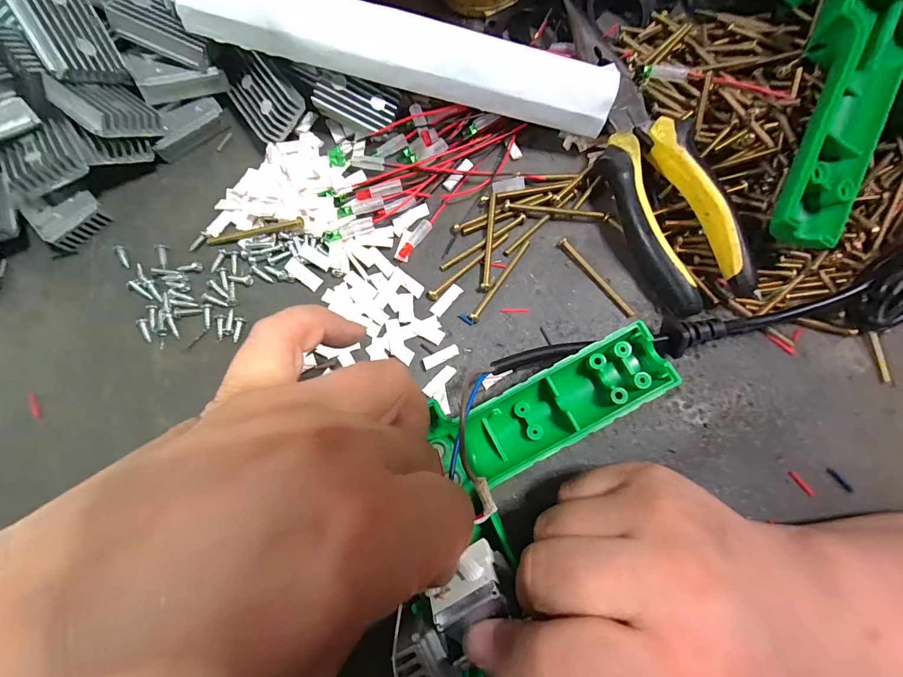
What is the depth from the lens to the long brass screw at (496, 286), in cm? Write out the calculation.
Edge pixels: (530, 241), (472, 322)
Actual span parallel to the image plane ~ 5.5 cm
Span in the image = sqrt((530 - 472)**2 + (322 - 241)**2) = 100 px
Focal length ~ 390 px
Depth = focal length * actual span / span in the image = 390 * 5.5 / 100 = 21.4 cm
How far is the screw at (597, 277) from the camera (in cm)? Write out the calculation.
Edge pixels: (560, 240), (633, 316)
Actual span parallel to the image plane ~ 5.8 cm
Span in the image = sqrt((633 - 560)**2 + (316 - 240)**2) = 105 px
Depth = focal length * actual span / span in the image = 390 * 5.8 / 105 = 21.5 cm
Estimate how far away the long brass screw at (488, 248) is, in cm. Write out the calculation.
Edge pixels: (493, 193), (484, 292)
Actual span parallel to the image plane ~ 5.6 cm
Span in the image = sqrt((493 - 484)**2 + (292 - 193)**2) = 99 px
Depth = focal length * actual span / span in the image = 390 * 5.6 / 99 = 22.1 cm
